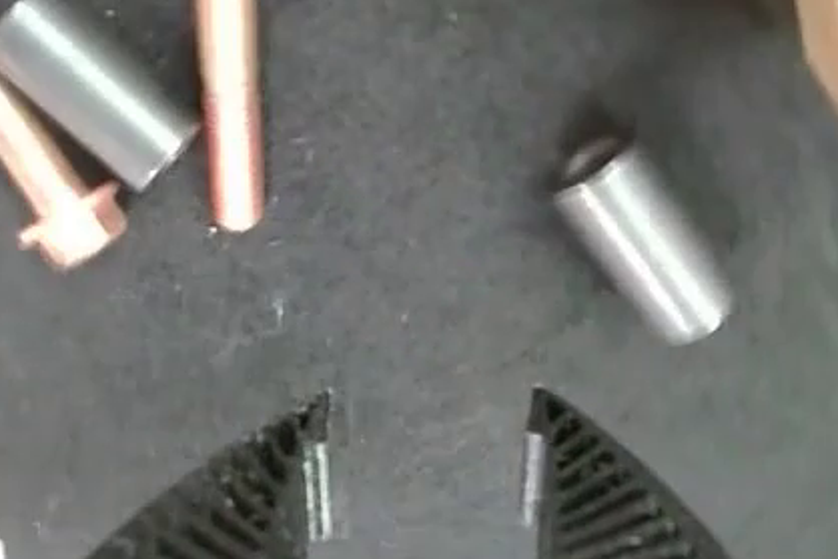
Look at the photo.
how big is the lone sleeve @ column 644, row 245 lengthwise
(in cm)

4.7 centimeters.

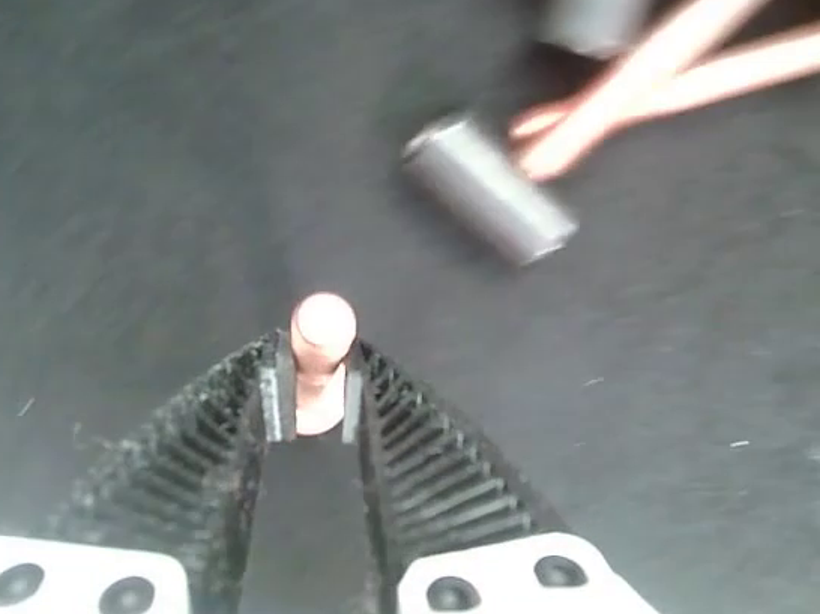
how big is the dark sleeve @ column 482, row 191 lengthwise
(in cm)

4.2 centimeters.

